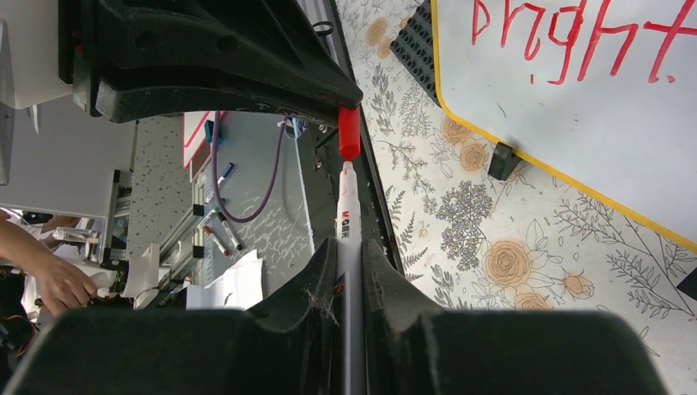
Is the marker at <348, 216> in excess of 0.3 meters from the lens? no
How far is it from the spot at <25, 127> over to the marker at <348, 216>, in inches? 101.2 inches
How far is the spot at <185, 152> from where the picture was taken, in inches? 39.9 inches
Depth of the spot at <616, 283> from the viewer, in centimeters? 24.5 centimeters
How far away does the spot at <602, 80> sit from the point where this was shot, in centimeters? 19.8 centimeters
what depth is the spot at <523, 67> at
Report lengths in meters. 0.242 meters
